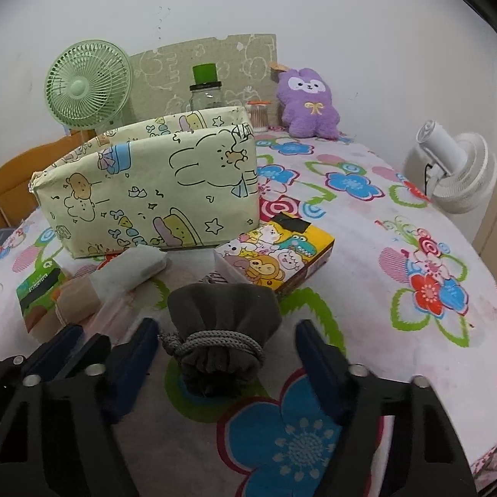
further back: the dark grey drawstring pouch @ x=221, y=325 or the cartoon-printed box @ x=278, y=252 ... the cartoon-printed box
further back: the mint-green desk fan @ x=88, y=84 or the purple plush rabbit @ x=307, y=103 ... the purple plush rabbit
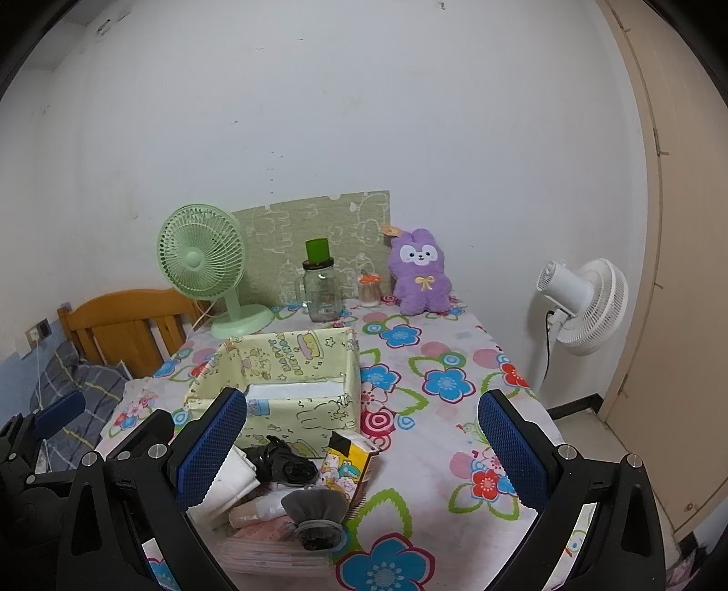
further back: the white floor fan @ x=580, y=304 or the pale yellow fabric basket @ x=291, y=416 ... the white floor fan
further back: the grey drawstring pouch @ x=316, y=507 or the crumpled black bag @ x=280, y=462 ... the crumpled black bag
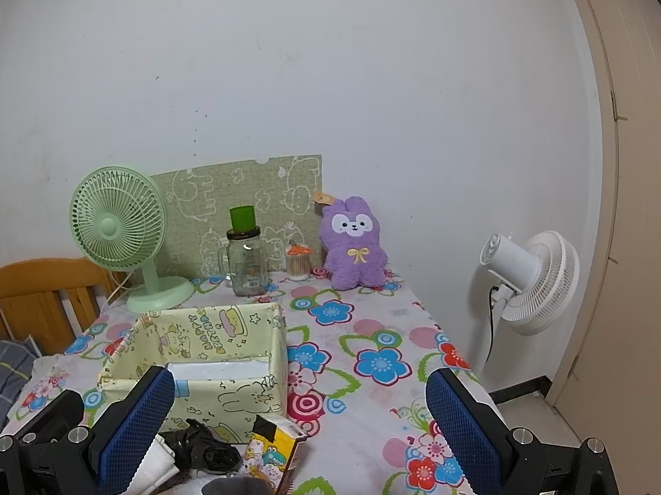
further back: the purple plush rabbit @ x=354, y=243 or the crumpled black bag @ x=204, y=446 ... the purple plush rabbit
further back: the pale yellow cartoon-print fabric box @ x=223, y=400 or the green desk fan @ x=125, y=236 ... the green desk fan
